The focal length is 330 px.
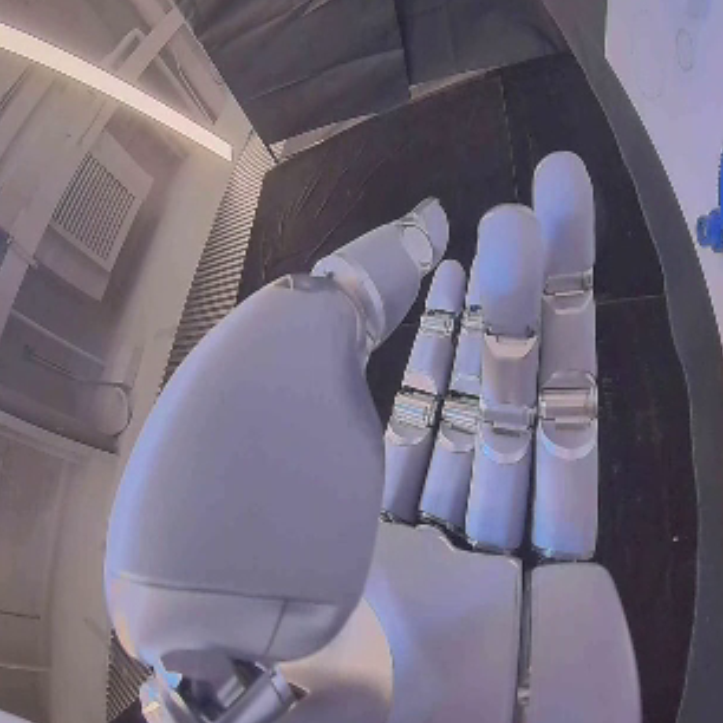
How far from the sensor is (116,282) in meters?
1.425

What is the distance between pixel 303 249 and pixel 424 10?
740 millimetres

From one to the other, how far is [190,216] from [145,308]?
586 mm

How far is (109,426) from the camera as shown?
124.5cm

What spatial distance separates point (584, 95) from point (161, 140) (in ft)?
7.351

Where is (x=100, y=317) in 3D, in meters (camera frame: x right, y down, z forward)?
(-1.370, -0.164, 1.352)

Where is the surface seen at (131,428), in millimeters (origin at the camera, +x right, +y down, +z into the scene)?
(-1038, 259, 1227)

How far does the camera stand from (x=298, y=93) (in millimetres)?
1052

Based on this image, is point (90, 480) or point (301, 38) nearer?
point (301, 38)

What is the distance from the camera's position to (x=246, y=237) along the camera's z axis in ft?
3.966

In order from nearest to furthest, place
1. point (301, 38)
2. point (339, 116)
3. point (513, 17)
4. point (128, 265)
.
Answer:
point (513, 17)
point (301, 38)
point (339, 116)
point (128, 265)

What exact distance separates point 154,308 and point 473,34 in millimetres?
1798

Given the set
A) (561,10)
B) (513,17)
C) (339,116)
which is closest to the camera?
(561,10)

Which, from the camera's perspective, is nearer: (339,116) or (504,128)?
(504,128)

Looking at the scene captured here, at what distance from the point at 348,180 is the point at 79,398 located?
1550 mm

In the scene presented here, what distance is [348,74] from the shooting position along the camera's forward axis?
0.962 metres

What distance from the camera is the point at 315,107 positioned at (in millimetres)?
1095

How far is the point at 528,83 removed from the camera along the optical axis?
0.759 meters

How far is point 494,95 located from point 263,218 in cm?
90.7

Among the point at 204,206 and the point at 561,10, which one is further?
the point at 204,206

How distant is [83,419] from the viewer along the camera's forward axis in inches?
49.65

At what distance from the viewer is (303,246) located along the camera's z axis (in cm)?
101.8

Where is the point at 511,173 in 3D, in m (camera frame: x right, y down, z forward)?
(0.396, -0.388, 0.732)
